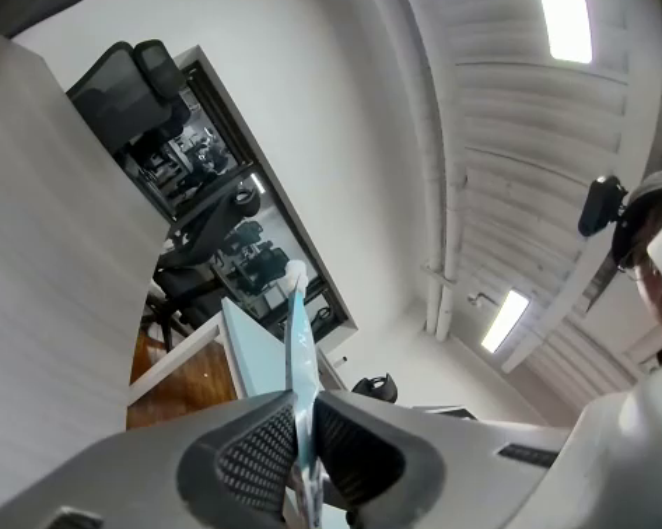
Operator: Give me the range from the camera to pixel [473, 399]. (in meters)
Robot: 2.55 meters.
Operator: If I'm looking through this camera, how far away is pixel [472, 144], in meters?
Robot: 1.64 meters.
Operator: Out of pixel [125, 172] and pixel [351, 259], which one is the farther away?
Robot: Pixel [351, 259].
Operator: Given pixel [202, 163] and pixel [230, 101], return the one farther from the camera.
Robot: Pixel [202, 163].
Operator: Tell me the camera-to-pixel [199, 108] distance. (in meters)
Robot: 1.23 meters.
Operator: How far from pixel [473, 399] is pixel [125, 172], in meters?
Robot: 4.31 meters.
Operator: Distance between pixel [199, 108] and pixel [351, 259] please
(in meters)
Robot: 1.99 meters.
